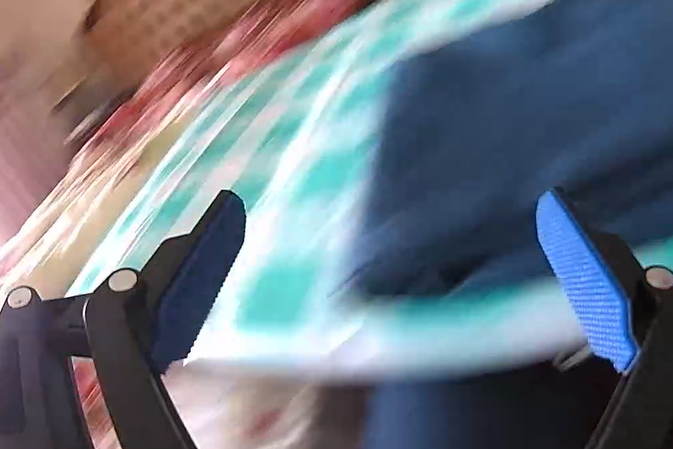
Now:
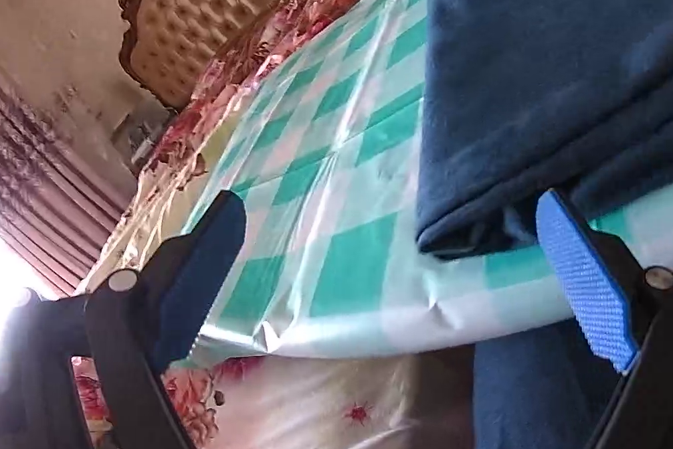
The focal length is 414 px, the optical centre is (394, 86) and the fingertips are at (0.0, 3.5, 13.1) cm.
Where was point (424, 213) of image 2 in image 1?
[356, 259]
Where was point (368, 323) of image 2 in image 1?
[287, 346]
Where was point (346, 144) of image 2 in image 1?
[286, 184]
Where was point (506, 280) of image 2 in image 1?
[420, 329]
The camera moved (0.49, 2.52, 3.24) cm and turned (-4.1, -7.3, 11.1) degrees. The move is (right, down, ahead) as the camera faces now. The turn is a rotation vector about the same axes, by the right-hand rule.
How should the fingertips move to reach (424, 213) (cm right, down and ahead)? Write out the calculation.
Same point in image 1: (356, 259)
Lens distortion: too large to triangulate
Depth by eye ≈ 15.3 cm
Right of the camera ≈ 1.2 cm
Down from the camera ≈ 4.9 cm
Offset = (right, down, depth) - fingertips = (1.2, 4.9, 15.3) - (0.0, 3.5, 13.1) = (1.2, 1.4, 2.2) cm
Would the fingertips close on that exact spot? no
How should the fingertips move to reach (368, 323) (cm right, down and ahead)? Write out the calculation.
Same point in image 1: (287, 346)
Lens distortion: too large to triangulate
Depth by eye ≈ 18.2 cm
Right of the camera ≈ -1.3 cm
Down from the camera ≈ 11.9 cm
Offset = (right, down, depth) - fingertips = (-1.3, 11.9, 18.2) - (0.0, 3.5, 13.1) = (-1.3, 8.4, 5.1) cm
Would the fingertips close on that exact spot? no
